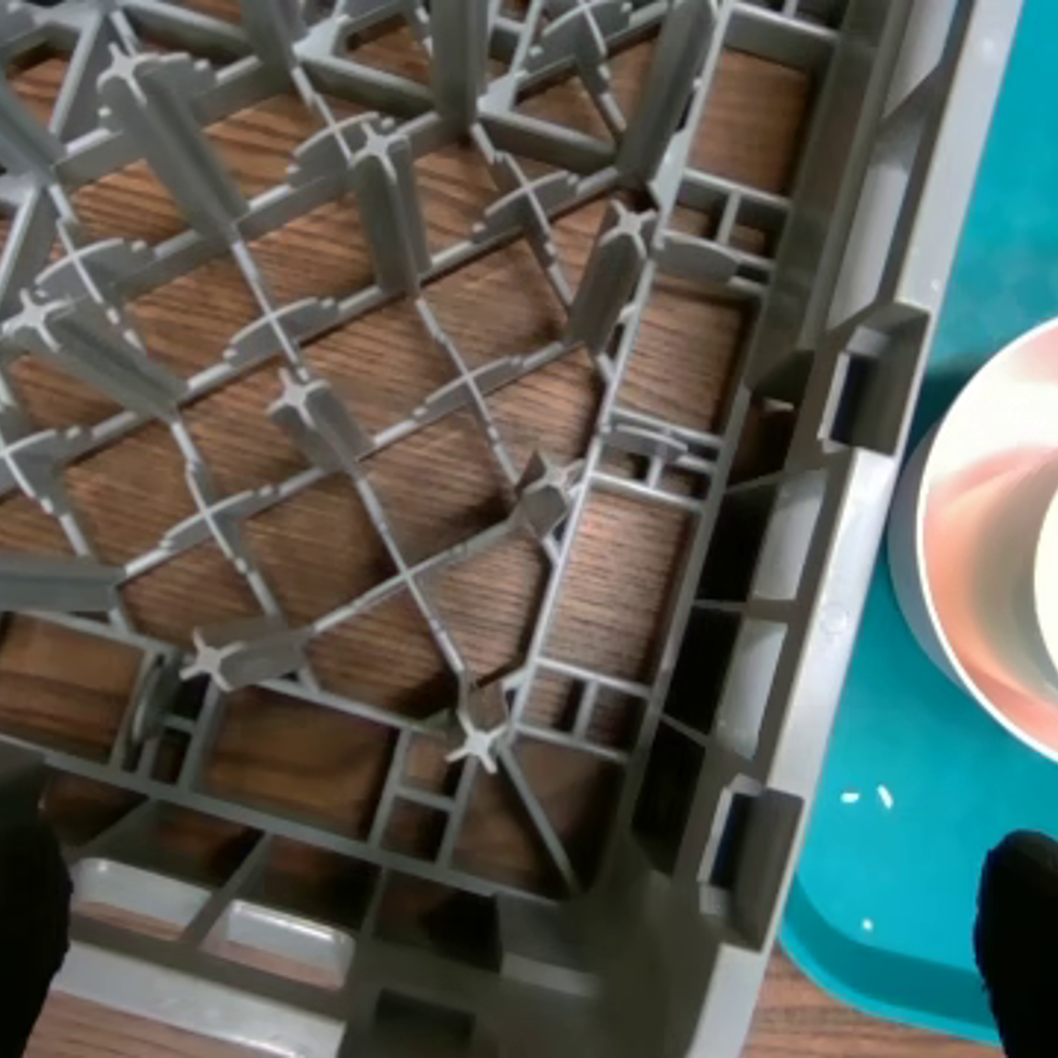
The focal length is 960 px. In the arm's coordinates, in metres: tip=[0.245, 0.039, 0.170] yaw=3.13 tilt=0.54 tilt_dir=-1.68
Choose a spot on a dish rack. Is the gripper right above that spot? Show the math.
Dish rack: pixel (321, 501)
Spot straight below the gripper: (487, 712)
Offset right in the image ≈ -0.047 m
Offset up in the image ≈ 0.056 m
Image right, in the arm's axes = (cos(yaw), sin(yaw)) = (cos(3.13), sin(3.13)) = (-1.000, 0.012)
Image up, in the arm's axes = (-sin(yaw), cos(yaw)) = (-0.012, -1.000)
Move = offset right * image right + offset up * image up = -0.047 * (-1.000, 0.012) + 0.056 * (-0.012, -1.000) = (0.046, -0.057) m
Target = tip + move = (0.245, 0.039) + (0.046, -0.057) = (0.291, -0.018) m
Length of the move = sqrt(0.046^2 + (-0.057)^2) = 0.073 m
Lined up (within 0.02 m)? 0.073 >= 0.02, so no
